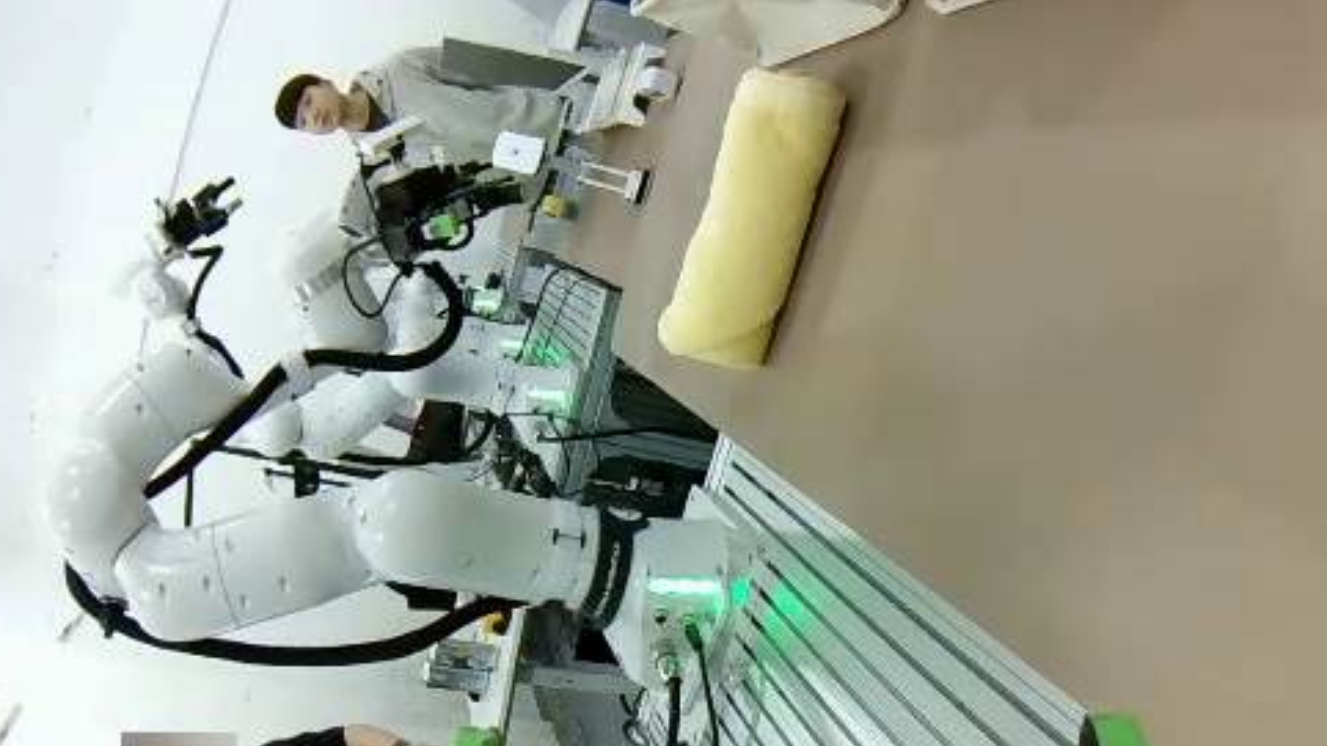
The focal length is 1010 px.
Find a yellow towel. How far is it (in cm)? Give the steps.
Position in the image: (786, 116)
Opposite edges: (706, 358), (800, 76)
Size in the image = sqrt((800 - 706)**2 + (358 - 76)**2) = 297 px
True size ~ 20.6 cm
Depth = focal length * true size / size in the image = 1010 * 20.6 / 297 = 70.1 cm
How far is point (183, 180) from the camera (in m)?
4.27
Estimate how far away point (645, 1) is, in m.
0.81
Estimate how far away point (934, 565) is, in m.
0.48
